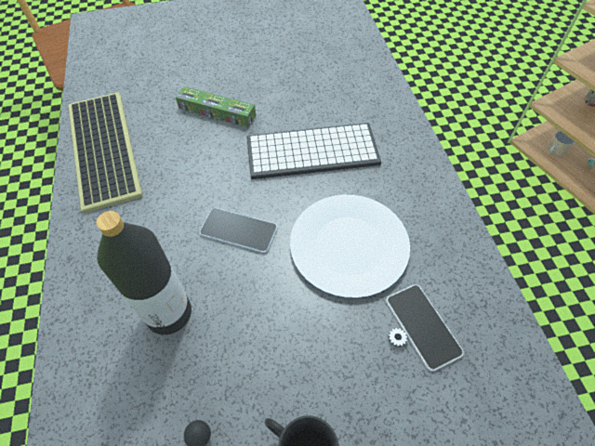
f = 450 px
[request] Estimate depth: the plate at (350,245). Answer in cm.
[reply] 91.9 centimetres
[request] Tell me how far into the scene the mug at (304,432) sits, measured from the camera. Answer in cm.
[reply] 72.6 centimetres
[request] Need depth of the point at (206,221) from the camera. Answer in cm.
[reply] 95.2 centimetres
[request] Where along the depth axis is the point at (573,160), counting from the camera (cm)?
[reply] 199.8 centimetres
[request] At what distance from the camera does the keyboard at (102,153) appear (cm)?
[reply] 105.6 centimetres
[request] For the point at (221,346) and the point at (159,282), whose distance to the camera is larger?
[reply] The point at (221,346)
